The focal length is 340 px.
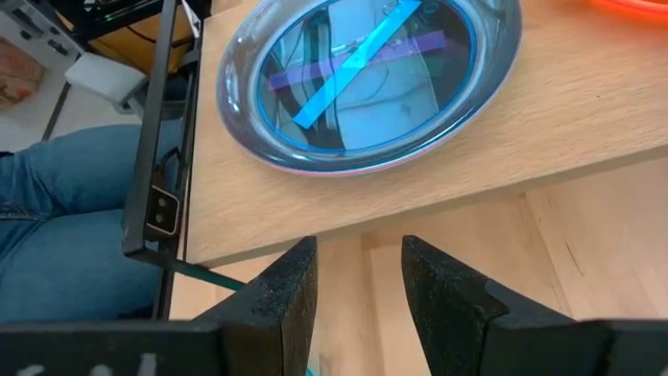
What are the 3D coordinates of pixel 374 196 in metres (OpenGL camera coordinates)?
(0.019, -0.003, -0.152)

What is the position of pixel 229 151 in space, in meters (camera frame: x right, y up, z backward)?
(-0.058, 0.021, -0.189)

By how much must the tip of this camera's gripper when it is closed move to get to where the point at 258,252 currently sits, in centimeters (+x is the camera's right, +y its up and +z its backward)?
(-4.6, -1.1, -5.2)

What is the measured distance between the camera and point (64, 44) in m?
2.380

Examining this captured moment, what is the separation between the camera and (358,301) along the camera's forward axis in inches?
10.83

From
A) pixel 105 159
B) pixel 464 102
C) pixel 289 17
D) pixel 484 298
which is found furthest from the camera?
pixel 105 159

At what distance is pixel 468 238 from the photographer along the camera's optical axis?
27.2cm

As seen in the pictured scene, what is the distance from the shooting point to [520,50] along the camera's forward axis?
16.4 cm

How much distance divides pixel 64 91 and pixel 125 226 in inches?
106.50

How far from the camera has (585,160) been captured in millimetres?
132

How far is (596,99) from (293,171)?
13.5cm

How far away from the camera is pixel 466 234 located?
10.76 inches

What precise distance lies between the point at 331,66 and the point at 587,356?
18.2 cm

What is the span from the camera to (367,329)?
263 millimetres

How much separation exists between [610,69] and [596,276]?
0.158 meters

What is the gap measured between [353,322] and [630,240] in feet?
0.692

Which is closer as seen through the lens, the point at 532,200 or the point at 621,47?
the point at 621,47

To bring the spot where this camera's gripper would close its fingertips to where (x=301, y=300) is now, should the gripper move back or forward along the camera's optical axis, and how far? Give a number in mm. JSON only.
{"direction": "back", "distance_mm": 36}

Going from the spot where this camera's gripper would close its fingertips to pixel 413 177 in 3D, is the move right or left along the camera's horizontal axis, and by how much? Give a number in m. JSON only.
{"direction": "right", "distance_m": 0.026}

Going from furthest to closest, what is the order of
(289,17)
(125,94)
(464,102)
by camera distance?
(125,94) → (289,17) → (464,102)

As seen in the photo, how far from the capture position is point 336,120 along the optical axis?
0.570 ft

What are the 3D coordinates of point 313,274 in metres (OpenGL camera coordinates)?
(-0.005, -0.022, -0.088)

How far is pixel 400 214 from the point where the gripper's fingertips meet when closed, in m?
0.044

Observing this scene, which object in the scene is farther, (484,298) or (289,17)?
(289,17)

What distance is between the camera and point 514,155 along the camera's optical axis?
14.2cm

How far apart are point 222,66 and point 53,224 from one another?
542mm
